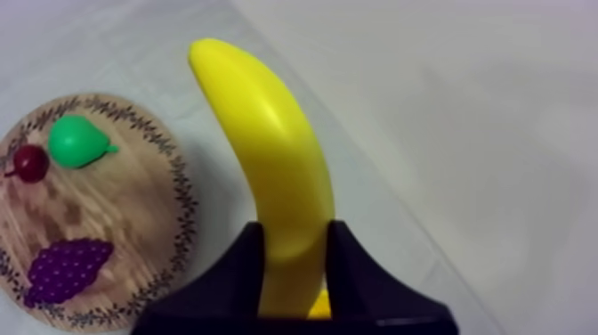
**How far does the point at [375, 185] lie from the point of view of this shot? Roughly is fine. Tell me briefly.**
It's 546 millimetres away.

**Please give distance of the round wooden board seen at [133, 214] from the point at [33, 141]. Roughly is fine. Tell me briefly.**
That's roughly 174 millimetres.

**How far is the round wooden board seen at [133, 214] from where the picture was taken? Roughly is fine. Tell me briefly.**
The camera is 384 millimetres from the round wooden board seen at [133, 214].

